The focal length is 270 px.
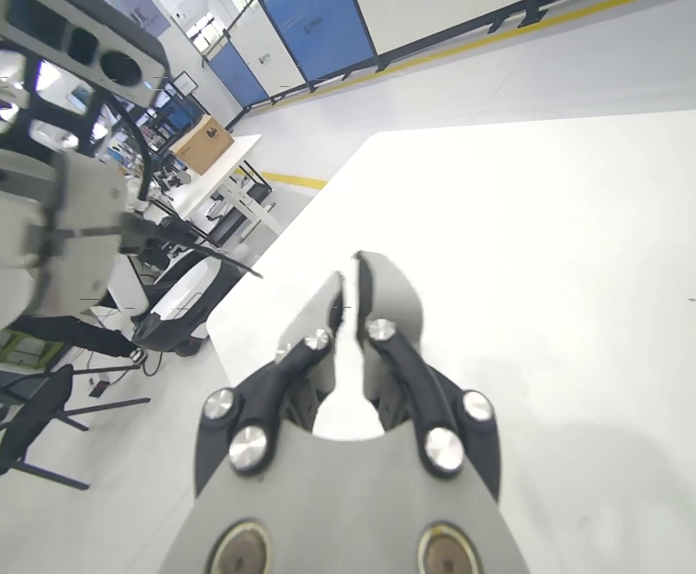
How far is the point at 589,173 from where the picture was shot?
27.6 cm

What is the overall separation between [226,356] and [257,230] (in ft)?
6.327

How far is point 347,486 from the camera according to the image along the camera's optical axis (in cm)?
5.5

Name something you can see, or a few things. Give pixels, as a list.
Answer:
- strap (216, 256)

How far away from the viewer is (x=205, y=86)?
408.2 centimetres

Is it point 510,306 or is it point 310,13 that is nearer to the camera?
point 510,306

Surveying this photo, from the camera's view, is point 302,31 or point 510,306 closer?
point 510,306

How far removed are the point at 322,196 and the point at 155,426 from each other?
1.821 metres

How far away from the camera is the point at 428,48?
2141 mm

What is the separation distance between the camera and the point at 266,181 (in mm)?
2563

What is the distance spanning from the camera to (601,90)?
1.052m

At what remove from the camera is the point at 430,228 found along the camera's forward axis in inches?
14.06

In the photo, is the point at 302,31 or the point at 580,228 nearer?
the point at 580,228

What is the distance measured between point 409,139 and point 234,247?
6.695 feet

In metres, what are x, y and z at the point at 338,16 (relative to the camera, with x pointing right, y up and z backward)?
(-0.076, 2.626, -2.311)

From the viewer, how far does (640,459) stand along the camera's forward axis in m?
0.167

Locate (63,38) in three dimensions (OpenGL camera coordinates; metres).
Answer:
(-0.140, 0.123, -0.120)

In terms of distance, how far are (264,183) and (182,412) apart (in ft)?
6.186
